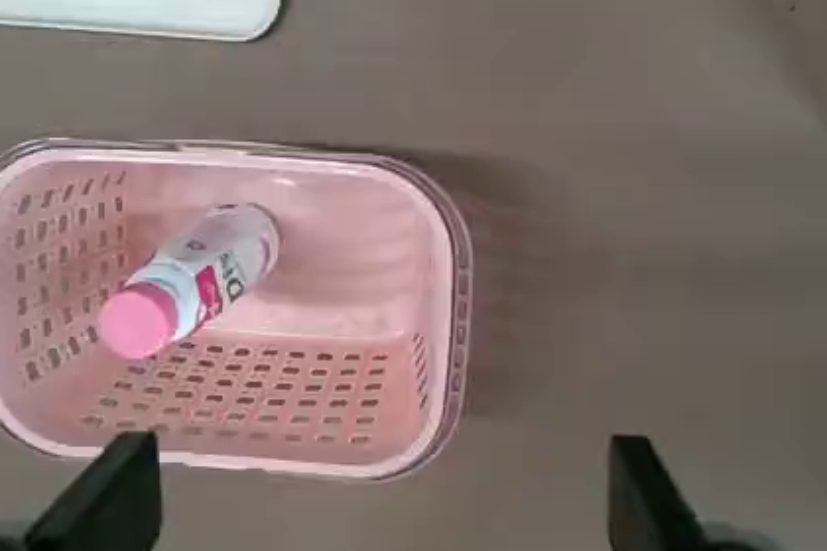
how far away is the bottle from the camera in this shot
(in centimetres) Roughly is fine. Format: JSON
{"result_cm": 45}
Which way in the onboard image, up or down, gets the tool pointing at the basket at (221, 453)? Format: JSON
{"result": "down"}
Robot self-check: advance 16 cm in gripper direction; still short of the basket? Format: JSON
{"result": true}
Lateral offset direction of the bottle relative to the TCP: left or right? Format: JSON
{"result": "left"}
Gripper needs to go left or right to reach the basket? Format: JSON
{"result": "left"}
